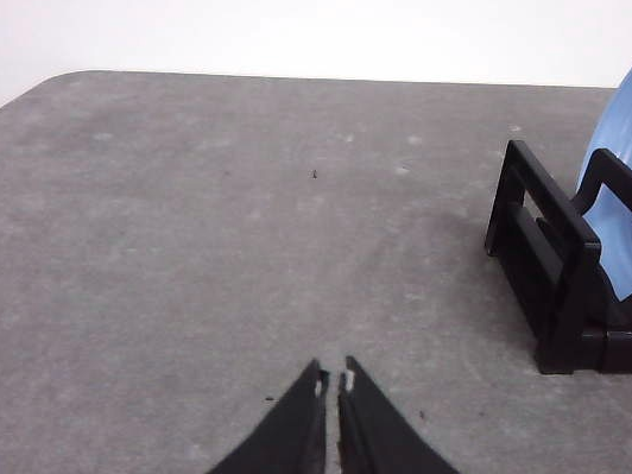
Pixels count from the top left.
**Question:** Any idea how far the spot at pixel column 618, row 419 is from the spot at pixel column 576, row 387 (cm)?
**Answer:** 2.3

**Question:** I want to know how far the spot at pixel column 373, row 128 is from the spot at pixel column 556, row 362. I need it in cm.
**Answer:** 34.4

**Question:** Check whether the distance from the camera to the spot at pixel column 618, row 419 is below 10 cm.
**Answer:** no

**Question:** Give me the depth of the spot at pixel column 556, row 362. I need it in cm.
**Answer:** 27.2

